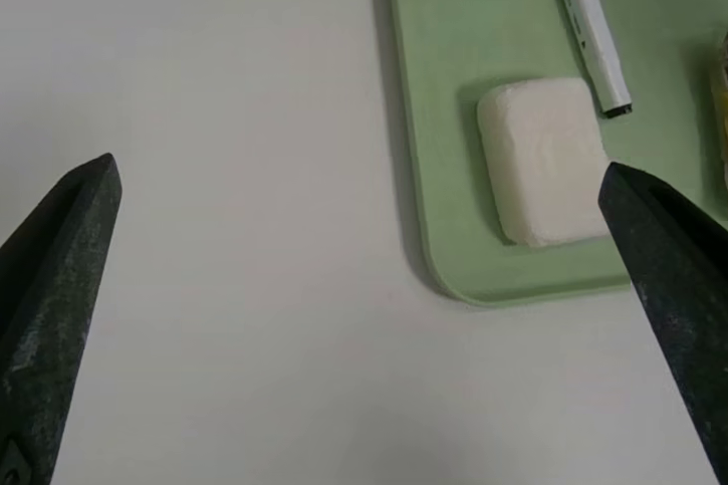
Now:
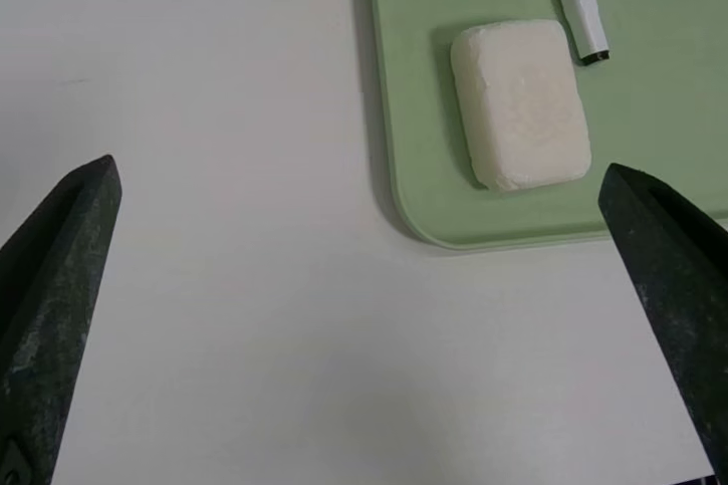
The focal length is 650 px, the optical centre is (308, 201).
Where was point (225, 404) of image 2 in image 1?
[262, 465]
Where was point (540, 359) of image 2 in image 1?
[572, 413]
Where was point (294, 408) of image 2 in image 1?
[330, 468]
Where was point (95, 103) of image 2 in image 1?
[133, 170]
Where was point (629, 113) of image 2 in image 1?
[652, 164]
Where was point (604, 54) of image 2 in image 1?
[627, 108]
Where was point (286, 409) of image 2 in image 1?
[323, 469]
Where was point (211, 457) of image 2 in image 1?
out of view
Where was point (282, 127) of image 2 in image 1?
[314, 188]
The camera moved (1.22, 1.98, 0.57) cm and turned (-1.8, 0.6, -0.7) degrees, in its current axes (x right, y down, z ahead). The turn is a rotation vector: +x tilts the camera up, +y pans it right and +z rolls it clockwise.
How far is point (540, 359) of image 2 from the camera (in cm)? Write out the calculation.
Match in image 1: (572, 413)
Lens distortion: small
Without the rotation = (572, 413) rotated by (1.8, -0.6, 0.7) degrees = (559, 393)
Disparity in y = 393 - 359 = 34 px
Pixels from centre = 393 - 201 = 192 px
Depth = (focal length * move down - pixels from centre * move ahead) / disparity = (650 * 1.98 - 192 * 0.57) / 34 = (1287 - 109.44) / 34 = 1177.56 / 34 = 34.6 cm
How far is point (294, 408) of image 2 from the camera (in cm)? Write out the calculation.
Match in image 1: (330, 468)
Lens distortion: small
Without the rotation = (330, 468) rotated by (1.8, -0.6, 0.7) degrees = (320, 445)
Disparity in y = 445 - 408 = 37 px
Pixels from centre = 445 - 201 = 244 px
Depth = (focal length * move down - pixels from centre * move ahead) / disparity = (650 * 1.98 - 244 * 0.57) / 37 = (1287 - 139.08) / 37 = 1147.92 / 37 = 31.0 cm
